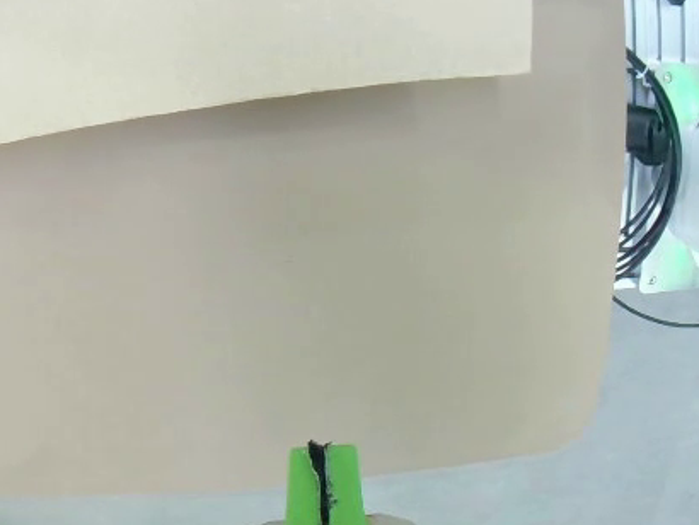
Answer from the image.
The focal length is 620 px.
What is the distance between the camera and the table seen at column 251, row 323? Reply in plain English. 43cm, roughly.
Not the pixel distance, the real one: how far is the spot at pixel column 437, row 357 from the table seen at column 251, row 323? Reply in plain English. I'd say 14cm.
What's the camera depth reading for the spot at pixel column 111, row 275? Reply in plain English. Depth: 41cm.
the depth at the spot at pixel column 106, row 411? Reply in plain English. About 45cm.
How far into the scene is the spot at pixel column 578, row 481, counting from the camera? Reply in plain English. About 164cm from the camera.
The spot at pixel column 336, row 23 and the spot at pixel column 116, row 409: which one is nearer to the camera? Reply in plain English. Pretty sure it's the spot at pixel column 336, row 23.
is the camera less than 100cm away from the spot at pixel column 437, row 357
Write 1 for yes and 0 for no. 1
